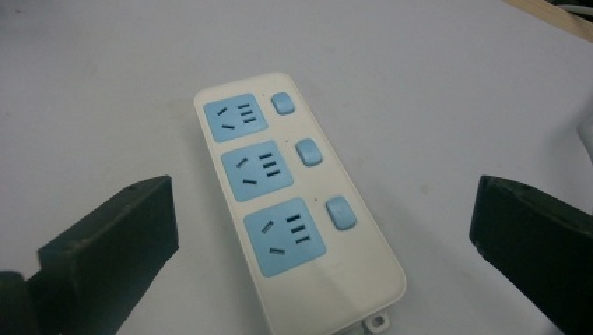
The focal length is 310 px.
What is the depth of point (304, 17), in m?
0.30
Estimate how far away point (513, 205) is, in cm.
7.5
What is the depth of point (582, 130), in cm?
23.8
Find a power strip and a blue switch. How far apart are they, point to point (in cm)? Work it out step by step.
Power strip: pixel (294, 203), depth ≈ 16.4 cm
Blue switch: pixel (309, 151), depth ≈ 18.0 cm
Offset across the image ≈ 3.0 cm
Depth offset = 18.0 - 16.4 = 1.6 cm
Straight-line distance = √(offset across the image² + depth offset²) = √(3.0² + 1.6²) = 3.4 cm
